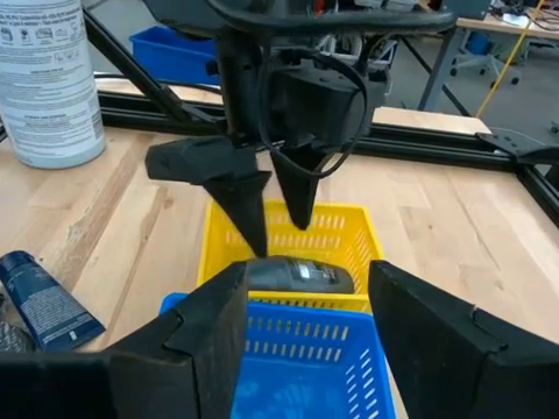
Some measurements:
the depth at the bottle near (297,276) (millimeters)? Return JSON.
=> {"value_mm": 311}
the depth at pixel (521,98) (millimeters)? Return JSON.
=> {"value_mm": 3236}
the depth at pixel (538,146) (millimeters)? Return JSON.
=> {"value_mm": 567}
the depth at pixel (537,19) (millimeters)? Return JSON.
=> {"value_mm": 1989}
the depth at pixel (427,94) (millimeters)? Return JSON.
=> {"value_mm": 2494}
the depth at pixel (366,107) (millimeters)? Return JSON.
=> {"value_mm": 230}
